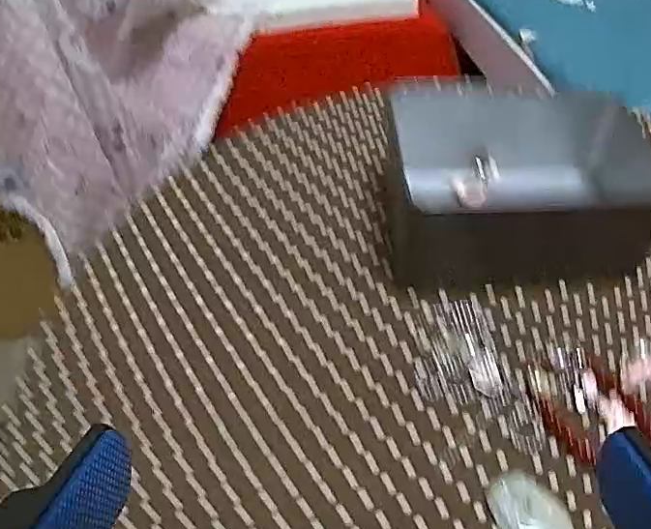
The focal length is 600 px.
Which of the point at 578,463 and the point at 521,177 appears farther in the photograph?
the point at 521,177

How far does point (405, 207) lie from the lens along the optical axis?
0.269 m

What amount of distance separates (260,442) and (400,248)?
116mm

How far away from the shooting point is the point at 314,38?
1.223 m

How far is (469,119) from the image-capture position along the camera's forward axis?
0.332m

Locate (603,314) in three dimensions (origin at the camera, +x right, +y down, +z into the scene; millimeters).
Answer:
(150, 27, 297)

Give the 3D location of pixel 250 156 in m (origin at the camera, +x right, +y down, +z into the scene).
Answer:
(-0.050, -0.072, 0.389)

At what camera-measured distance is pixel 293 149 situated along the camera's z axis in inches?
15.52

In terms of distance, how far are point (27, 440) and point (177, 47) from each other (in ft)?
3.506

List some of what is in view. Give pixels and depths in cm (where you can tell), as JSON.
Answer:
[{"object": "dark grey open box", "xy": [519, 204], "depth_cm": 26.1}, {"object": "pink checked cloth", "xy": [7, 30], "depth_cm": 65.0}, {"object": "red bead string", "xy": [577, 417]}, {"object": "pink bow", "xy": [650, 368], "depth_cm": 26.8}, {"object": "red stool", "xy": [345, 69], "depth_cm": 129.4}]

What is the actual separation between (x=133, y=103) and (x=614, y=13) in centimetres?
104.2

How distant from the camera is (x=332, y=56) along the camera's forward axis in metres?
1.267

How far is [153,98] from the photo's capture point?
1.096 m

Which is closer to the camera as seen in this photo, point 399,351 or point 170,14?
point 399,351

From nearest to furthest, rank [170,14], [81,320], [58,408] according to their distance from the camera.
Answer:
[58,408] → [81,320] → [170,14]

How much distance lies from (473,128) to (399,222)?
94mm

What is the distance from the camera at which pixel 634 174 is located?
30.2cm

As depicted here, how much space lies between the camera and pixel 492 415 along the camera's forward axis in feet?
0.863
